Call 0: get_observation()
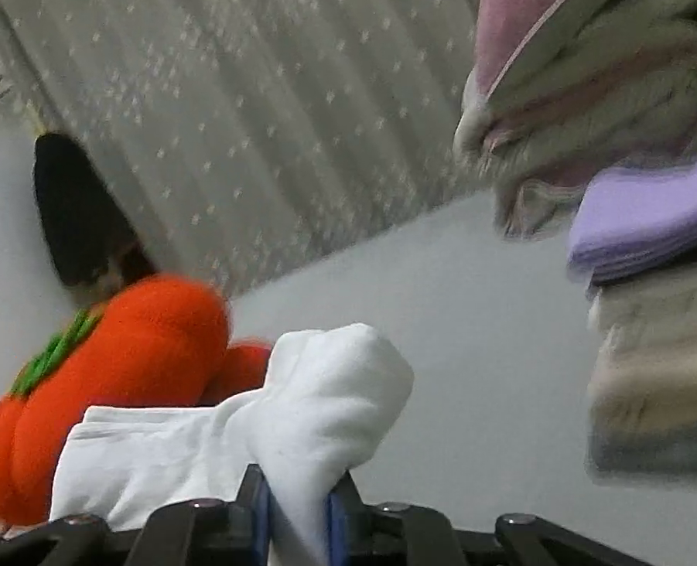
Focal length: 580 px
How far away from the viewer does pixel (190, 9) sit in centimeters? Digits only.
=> 228
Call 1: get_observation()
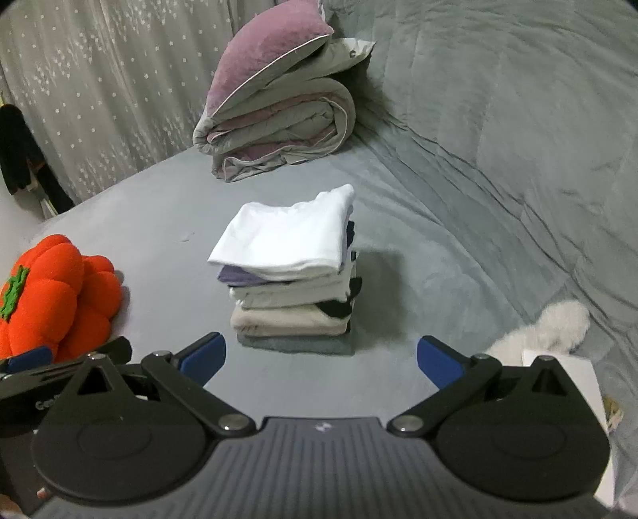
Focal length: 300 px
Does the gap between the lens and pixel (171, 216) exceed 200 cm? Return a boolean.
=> false
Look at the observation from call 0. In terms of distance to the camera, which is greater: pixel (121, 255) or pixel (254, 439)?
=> pixel (121, 255)
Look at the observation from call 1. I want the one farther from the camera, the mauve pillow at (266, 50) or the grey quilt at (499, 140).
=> mauve pillow
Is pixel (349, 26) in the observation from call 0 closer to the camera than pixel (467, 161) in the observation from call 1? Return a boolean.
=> false
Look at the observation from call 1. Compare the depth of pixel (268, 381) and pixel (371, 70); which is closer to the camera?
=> pixel (268, 381)
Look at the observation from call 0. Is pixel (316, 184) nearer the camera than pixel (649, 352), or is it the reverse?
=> pixel (649, 352)
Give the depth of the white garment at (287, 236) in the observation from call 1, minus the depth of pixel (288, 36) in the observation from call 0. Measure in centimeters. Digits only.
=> -187
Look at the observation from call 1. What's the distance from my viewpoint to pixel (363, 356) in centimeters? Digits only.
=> 44
